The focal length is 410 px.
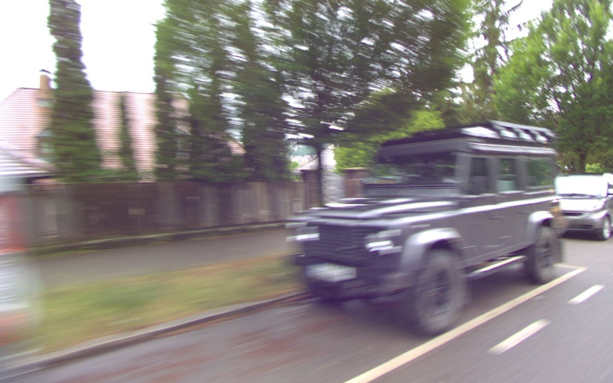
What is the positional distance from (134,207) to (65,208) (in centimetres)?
122

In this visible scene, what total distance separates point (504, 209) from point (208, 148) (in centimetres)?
673

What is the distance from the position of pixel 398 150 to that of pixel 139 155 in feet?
19.6

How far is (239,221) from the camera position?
9.92 m

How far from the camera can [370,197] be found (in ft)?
18.3

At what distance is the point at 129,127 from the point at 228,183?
8.10 ft

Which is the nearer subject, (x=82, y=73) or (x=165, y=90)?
(x=82, y=73)

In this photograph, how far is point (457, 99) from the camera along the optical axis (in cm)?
2019

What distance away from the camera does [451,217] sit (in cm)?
428

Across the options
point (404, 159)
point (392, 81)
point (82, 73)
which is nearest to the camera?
point (404, 159)

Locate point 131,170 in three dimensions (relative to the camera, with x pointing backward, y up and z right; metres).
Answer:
(-8.73, 0.44, -3.75)

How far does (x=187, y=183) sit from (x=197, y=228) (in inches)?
38.8

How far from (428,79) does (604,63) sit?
11224 mm

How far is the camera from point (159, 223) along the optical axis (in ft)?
28.3

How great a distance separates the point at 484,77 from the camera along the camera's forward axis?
1969 centimetres

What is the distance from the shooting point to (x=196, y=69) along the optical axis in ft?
18.7

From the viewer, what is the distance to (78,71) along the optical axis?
7.88m

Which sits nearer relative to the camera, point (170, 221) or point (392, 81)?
point (392, 81)

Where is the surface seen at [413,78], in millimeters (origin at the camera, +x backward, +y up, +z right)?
(-5760, 1574, 1542)

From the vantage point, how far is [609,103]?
13.9m

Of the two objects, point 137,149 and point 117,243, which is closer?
point 117,243

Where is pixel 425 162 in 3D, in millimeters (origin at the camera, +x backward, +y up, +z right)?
(-6182, 434, 1821)

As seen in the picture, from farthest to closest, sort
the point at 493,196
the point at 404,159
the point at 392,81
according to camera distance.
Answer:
the point at 392,81 → the point at 404,159 → the point at 493,196
